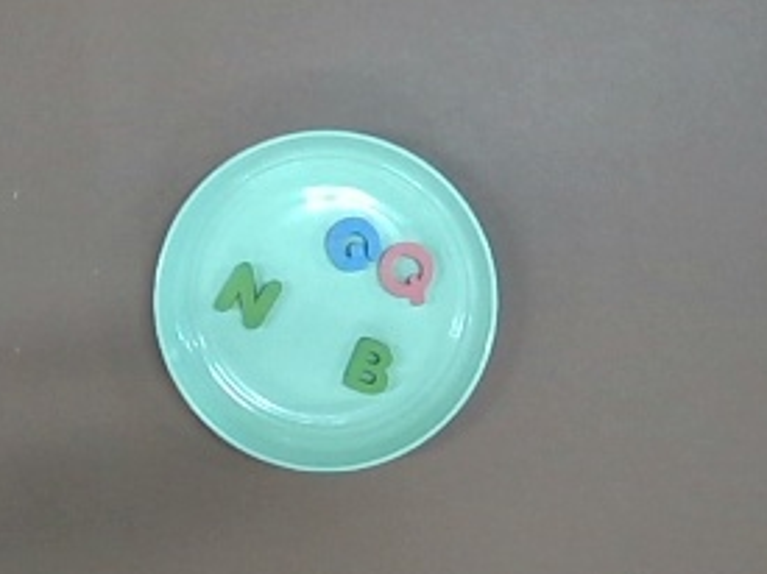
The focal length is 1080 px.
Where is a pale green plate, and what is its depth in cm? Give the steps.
Location: (447, 369)
Opposite edges: (154, 302), (497, 302)
Apparent size = 497 - 154 = 343 px
Actual size ~ 19.8 cm
Depth = focal length * actual size / apparent size = 1080 * 19.8 / 343 = 62.3 cm
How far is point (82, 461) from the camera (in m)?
0.651
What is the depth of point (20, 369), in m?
0.649
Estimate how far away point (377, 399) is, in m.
0.641
